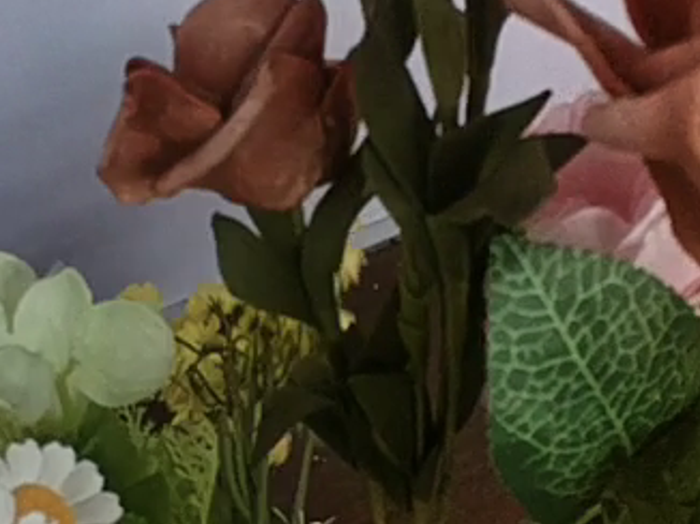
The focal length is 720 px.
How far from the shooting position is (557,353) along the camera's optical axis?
0.092 meters

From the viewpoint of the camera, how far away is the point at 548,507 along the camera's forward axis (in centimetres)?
10.1

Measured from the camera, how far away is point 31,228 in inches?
16.44

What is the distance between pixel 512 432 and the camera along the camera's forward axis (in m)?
0.096

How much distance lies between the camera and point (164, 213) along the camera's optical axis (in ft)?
1.547

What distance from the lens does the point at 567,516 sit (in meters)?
0.102

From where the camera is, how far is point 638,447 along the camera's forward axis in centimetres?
9.7

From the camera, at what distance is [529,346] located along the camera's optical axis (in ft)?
0.302

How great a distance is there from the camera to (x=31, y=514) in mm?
80

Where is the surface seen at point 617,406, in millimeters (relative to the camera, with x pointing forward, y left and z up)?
(94, -37, -20)
